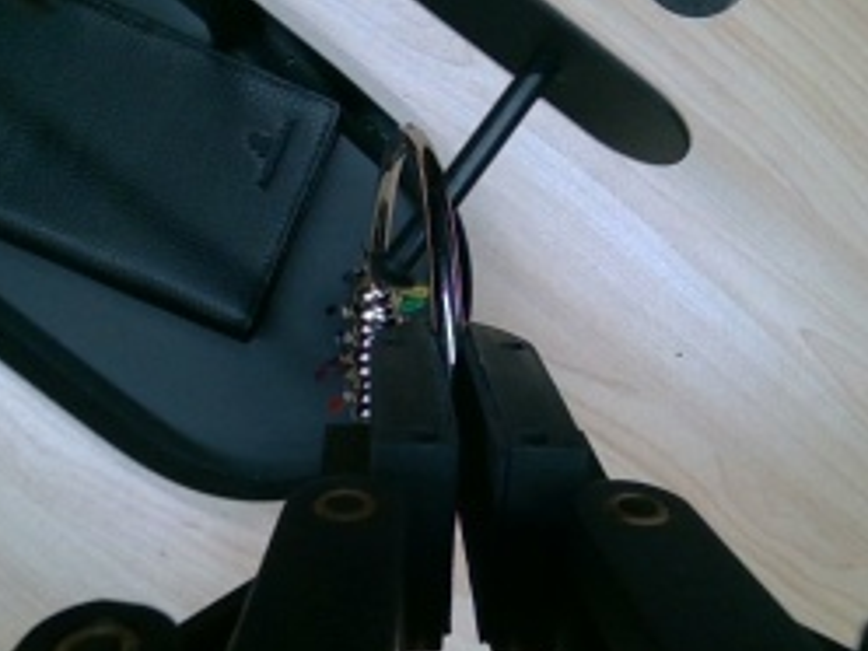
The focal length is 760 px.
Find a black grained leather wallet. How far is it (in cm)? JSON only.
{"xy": [99, 141], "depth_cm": 27.6}
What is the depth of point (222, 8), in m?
0.260
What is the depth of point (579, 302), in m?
0.305
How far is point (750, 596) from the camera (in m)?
0.061
